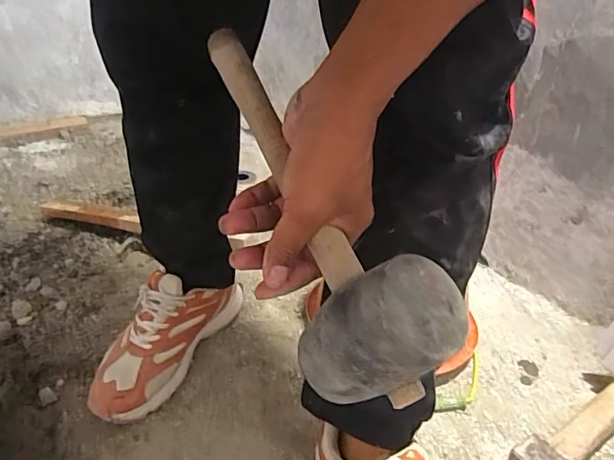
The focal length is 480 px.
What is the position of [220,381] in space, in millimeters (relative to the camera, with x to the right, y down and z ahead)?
(-123, 217, 688)

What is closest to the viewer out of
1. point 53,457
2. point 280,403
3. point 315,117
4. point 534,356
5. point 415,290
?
point 415,290

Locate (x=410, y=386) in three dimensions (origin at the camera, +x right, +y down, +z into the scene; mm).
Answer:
(62, 95, 287)

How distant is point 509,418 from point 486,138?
463mm

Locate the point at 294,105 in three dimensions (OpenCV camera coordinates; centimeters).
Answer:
(-0.8, -8.5, 32.4)

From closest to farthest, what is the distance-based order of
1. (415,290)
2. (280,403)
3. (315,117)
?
1. (415,290)
2. (315,117)
3. (280,403)

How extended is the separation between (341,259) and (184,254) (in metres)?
0.367

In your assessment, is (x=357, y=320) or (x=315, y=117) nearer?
(x=357, y=320)

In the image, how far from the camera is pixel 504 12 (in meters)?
0.330

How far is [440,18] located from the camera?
294 mm

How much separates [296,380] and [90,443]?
277mm

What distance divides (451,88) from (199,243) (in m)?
0.400

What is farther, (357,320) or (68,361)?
(68,361)

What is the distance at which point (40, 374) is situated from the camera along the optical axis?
0.680 meters

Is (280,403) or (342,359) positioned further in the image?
(280,403)

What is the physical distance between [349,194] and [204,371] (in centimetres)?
48.7

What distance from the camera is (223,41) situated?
375mm

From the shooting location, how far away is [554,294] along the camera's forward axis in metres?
0.860

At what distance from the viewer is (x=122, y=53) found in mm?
488

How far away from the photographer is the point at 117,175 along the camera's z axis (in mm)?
1280

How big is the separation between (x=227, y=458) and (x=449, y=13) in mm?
540

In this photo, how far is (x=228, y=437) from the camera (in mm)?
613

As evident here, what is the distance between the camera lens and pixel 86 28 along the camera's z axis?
1.530 metres
